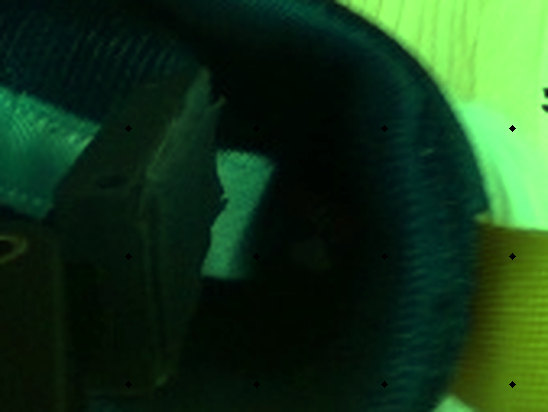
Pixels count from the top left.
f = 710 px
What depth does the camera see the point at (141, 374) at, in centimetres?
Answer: 8.3 cm.
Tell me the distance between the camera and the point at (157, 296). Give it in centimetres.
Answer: 8.1 cm.
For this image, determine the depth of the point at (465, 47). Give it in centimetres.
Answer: 17.5 cm.
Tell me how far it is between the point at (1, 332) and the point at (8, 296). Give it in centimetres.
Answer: 0.5 cm.
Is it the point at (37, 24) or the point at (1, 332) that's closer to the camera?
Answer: The point at (1, 332).
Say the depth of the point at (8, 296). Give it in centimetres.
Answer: 7.0 cm.
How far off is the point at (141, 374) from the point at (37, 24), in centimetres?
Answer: 7.4 cm.
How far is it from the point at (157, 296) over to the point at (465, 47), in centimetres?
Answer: 12.3 cm.
